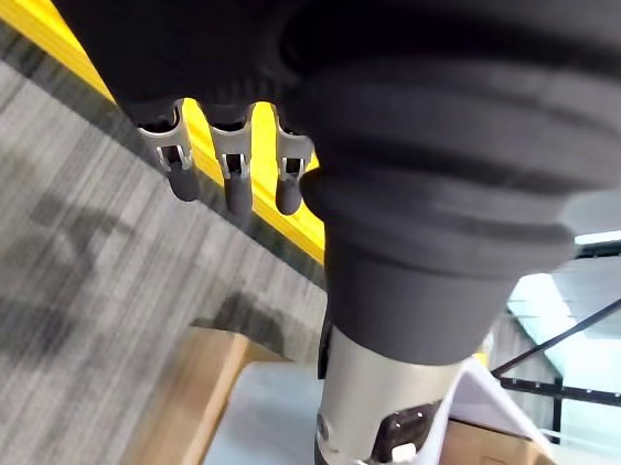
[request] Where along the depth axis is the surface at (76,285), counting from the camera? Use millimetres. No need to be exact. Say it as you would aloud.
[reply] Four hundred eighty-nine millimetres
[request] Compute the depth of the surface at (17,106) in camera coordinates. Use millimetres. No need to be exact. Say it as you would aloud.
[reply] Four hundred seventy-two millimetres
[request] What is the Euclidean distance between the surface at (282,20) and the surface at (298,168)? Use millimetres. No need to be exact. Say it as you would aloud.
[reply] One hundred millimetres
